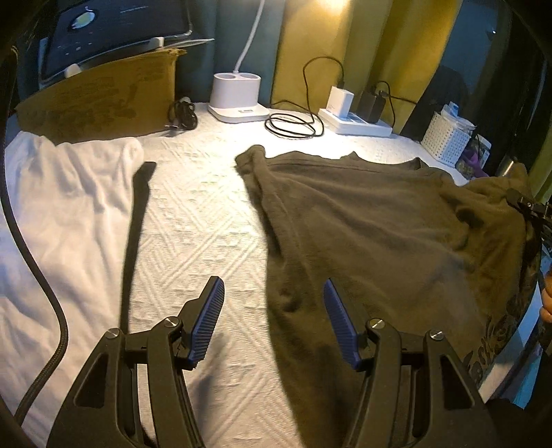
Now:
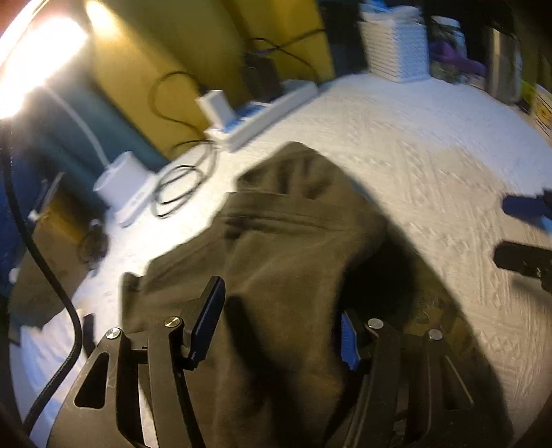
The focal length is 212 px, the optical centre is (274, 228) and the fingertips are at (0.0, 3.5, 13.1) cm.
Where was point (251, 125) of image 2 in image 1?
[354, 126]
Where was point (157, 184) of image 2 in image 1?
[270, 114]
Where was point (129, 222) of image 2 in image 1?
[231, 121]
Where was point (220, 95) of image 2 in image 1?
[352, 97]
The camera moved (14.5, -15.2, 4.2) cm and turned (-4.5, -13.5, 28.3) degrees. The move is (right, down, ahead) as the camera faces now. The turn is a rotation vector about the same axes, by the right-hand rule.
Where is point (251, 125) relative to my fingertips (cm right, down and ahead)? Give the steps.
In image 1: (354, 126)
Lens distortion: too large to triangulate
Depth ≈ 26.6 cm
Right of the camera ≈ -3.2 cm
Down from the camera ≈ -14.1 cm
Offset = (right, down, depth) - fingertips = (-3.2, -14.1, 26.6) - (0.0, 3.5, 13.1) = (-3.2, -17.6, 13.5) cm
Would the fingertips close on that exact spot? no
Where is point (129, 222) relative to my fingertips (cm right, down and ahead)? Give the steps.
In image 1: (231, 121)
Lens distortion: too large to triangulate
Depth ≈ 27.2 cm
Right of the camera ≈ -22.5 cm
Down from the camera ≈ -0.9 cm
Offset = (right, down, depth) - fingertips = (-22.5, -0.9, 27.2) - (0.0, 3.5, 13.1) = (-22.5, -4.4, 14.1) cm
Would the fingertips close on that exact spot? no
